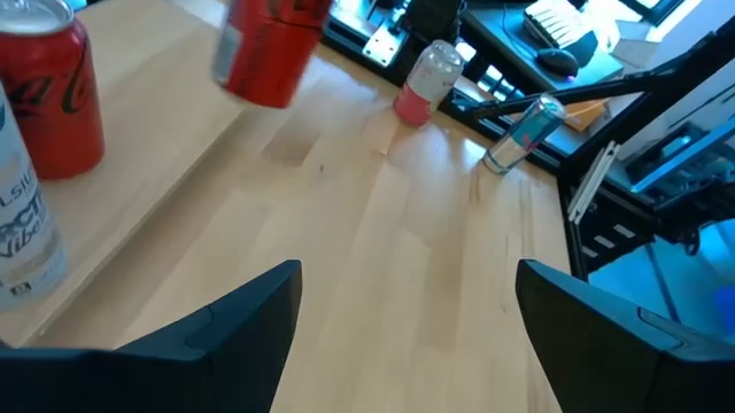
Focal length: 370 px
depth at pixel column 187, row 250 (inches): 13
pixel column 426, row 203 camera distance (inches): 20
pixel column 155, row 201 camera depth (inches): 12
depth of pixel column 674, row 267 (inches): 96
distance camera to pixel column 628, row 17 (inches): 114
